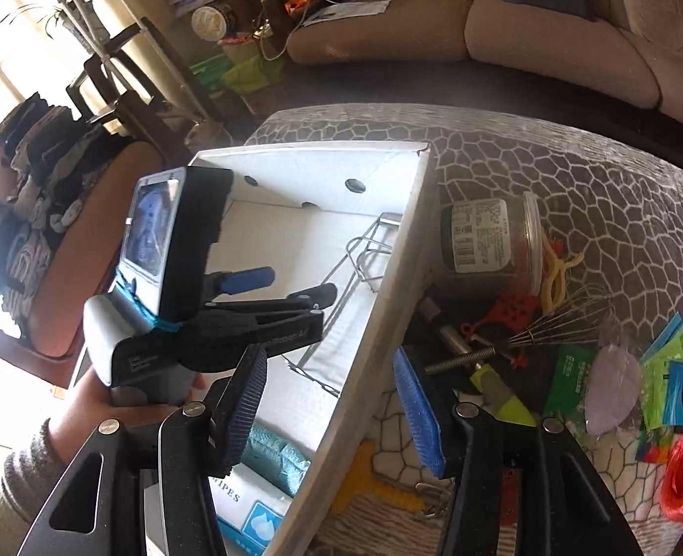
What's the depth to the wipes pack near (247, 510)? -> approximately 0.188 m
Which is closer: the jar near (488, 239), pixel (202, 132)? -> the jar near (488, 239)
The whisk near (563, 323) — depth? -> approximately 0.228 m
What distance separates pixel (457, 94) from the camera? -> approximately 0.733 m
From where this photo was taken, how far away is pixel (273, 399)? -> approximately 0.275 m
